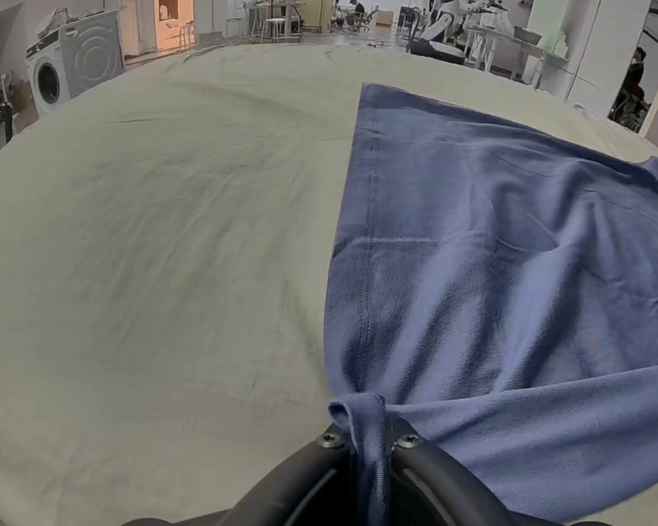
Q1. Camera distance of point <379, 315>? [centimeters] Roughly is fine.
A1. 13 cm

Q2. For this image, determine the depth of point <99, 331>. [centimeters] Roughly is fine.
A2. 13 cm

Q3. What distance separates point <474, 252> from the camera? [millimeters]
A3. 155 mm

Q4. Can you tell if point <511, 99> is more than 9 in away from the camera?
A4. Yes

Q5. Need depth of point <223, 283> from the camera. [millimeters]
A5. 146 mm

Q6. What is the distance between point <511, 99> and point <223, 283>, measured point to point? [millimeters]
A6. 656 mm

